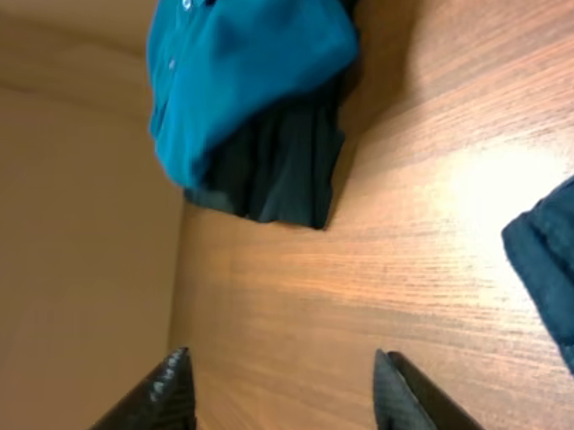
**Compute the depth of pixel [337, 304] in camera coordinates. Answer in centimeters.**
37.8 cm

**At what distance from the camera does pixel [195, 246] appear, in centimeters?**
72.9 cm

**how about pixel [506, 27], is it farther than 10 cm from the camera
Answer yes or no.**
yes

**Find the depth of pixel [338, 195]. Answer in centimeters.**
39.8 cm

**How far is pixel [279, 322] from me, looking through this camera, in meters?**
0.459 m

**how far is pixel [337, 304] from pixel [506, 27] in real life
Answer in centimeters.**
23.3 cm

